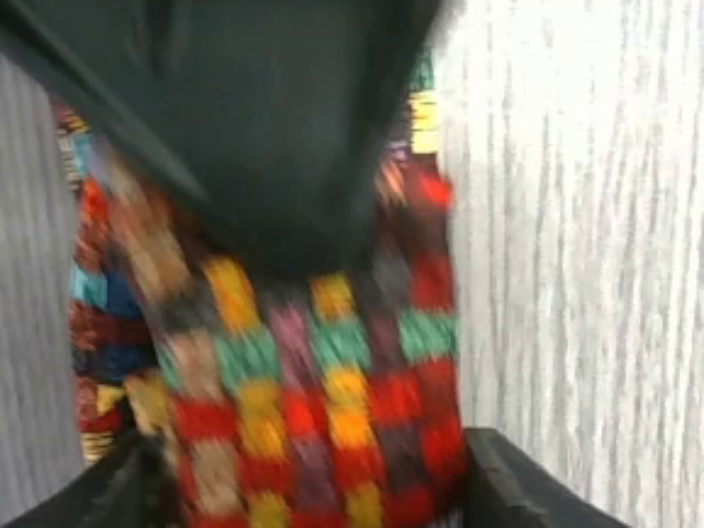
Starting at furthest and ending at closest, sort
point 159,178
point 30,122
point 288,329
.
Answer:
point 30,122, point 288,329, point 159,178

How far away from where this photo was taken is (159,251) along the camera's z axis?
4.46 inches

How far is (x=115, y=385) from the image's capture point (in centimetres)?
12.7

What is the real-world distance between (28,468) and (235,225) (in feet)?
0.242

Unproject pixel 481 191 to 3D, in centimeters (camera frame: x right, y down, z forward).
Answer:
(2.0, -1.1, 14.7)

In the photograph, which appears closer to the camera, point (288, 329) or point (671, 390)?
point (288, 329)

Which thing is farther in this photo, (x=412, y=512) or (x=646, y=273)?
(x=646, y=273)

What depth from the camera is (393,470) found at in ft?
0.402

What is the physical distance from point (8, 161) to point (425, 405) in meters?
0.071

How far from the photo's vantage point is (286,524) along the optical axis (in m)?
0.121

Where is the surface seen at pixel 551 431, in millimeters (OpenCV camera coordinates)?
(33, 28, 157)

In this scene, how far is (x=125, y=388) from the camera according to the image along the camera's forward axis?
0.416 ft

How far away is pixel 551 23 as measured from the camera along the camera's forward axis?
5.61 inches

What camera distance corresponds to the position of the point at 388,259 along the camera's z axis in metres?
0.120

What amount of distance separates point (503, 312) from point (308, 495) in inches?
1.90

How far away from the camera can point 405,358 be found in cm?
12.1

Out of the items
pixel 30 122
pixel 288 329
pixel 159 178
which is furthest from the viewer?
pixel 30 122

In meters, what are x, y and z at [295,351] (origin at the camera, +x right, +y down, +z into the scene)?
(-0.007, 0.011, 0.118)

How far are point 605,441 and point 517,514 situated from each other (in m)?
0.058

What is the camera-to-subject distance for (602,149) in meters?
0.147

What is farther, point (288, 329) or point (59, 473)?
point (59, 473)

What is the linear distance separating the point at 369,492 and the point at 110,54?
0.065 meters
